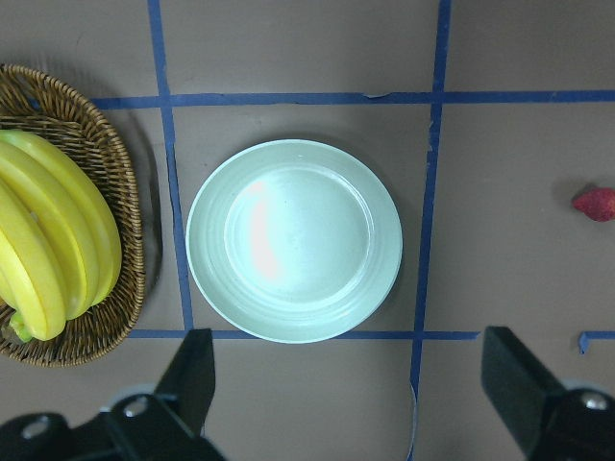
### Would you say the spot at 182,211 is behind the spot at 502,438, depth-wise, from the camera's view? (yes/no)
No.

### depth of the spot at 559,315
Roughly 45.4 centimeters from the viewpoint.

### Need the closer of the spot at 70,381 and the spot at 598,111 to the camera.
The spot at 598,111 is nearer.

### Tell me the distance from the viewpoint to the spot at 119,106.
Looks like 39.6 centimeters.

